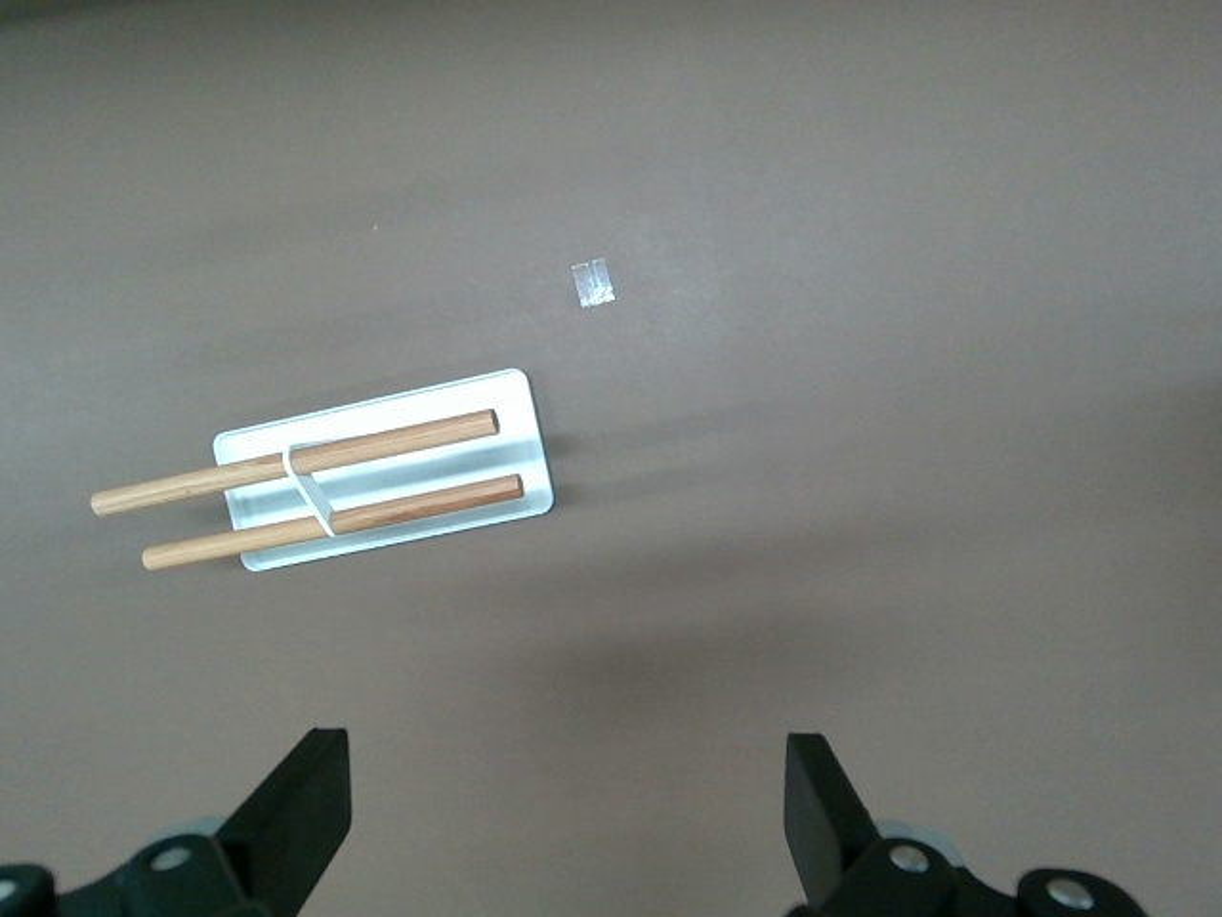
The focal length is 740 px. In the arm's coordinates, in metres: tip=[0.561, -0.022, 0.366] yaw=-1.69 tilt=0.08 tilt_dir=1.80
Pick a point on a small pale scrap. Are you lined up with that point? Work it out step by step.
Small pale scrap: at (592, 277)
Going straight down, the gripper lands at: (643, 493)
Offset right in the image ≈ -0.033 m
Offset up in the image ≈ 0.152 m
Image right, in the arm's axes = (cos(yaw), sin(yaw)) = (cos(-1.69), sin(-1.69)) = (-0.119, -0.993)
Image up, in the arm's axes = (-sin(yaw), cos(yaw)) = (0.993, -0.119)
Move = offset right * image right + offset up * image up = -0.033 * (-0.119, -0.993) + 0.152 * (0.993, -0.119) = (0.155, 0.015) m
Goal = tip + move = (0.561, -0.022) + (0.155, 0.015) = (0.716, -0.007) m
Distance to move = sqrt(0.155^2 + 0.015^2) = 0.156 m
Lined up (within 0.02 m)? 0.156 >= 0.02, so no
